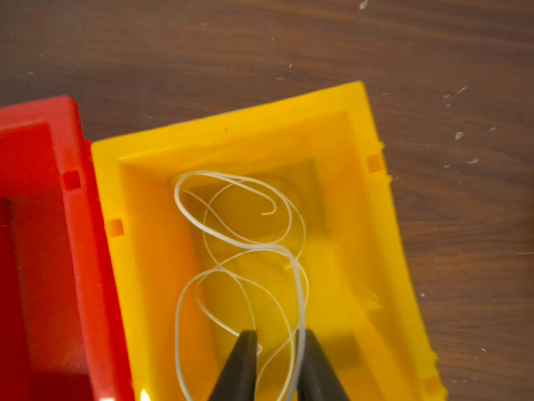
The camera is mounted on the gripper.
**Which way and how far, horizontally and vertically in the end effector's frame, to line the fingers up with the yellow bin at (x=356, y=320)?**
right by 61 millimeters, down by 46 millimeters

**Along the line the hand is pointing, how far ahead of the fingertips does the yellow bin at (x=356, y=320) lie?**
50 millimeters

